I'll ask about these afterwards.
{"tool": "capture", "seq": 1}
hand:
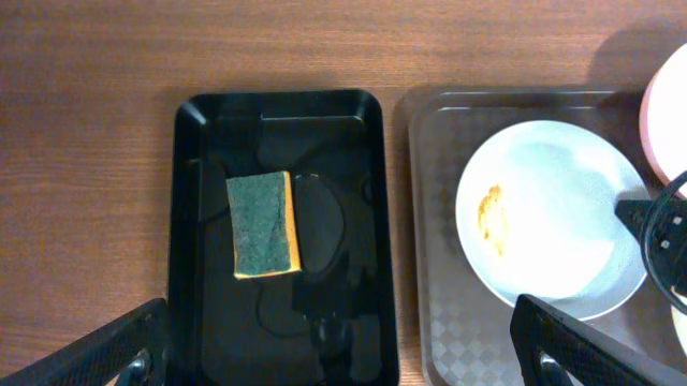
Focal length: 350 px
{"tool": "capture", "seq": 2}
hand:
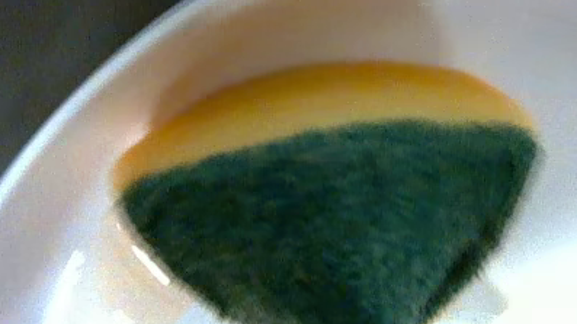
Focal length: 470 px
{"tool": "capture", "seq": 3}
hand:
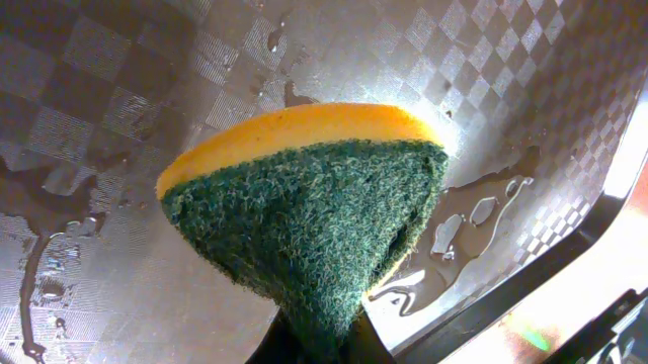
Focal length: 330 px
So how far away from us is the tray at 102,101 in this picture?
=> about 89 mm
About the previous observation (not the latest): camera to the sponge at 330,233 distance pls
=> about 67 mm
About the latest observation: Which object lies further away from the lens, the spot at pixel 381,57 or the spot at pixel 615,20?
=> the spot at pixel 615,20
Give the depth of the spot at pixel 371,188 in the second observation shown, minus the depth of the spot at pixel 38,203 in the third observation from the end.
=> -268 mm
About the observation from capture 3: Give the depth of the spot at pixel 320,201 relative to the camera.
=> about 64 mm
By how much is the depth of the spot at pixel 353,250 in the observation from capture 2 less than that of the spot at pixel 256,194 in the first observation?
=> 243 mm
